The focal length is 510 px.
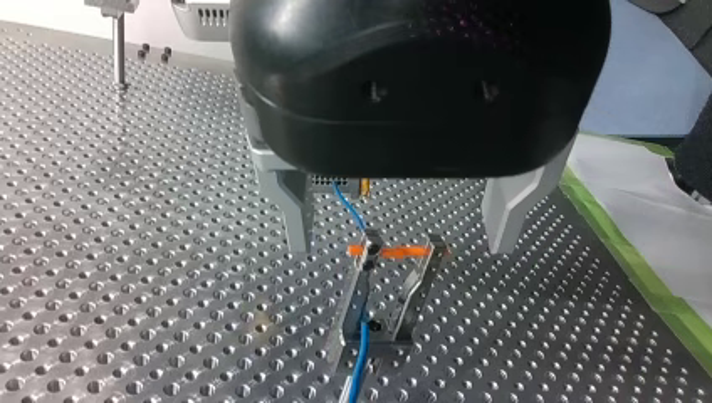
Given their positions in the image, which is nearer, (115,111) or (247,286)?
(247,286)

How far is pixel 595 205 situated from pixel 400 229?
0.29 metres

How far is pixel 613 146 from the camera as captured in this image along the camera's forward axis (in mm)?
865

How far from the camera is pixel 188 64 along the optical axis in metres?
0.71

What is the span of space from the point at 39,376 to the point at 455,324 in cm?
27.6

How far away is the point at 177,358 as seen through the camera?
0.32m

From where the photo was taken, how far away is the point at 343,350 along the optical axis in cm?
19.1

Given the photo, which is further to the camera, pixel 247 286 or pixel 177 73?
pixel 177 73

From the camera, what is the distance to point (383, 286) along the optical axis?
415mm

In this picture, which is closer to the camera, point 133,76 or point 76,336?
point 76,336

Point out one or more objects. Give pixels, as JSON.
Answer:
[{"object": "clip", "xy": [395, 291]}]

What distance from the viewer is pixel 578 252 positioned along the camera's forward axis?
532 mm

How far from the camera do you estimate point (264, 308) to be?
368 mm

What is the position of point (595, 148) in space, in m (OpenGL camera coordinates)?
(0.380, 0.112, -0.834)

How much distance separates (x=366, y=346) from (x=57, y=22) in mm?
771

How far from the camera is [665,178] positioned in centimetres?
81.0

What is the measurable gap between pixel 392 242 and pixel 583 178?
1.237 feet

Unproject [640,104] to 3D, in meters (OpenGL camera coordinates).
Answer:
(0.543, 0.219, -0.998)
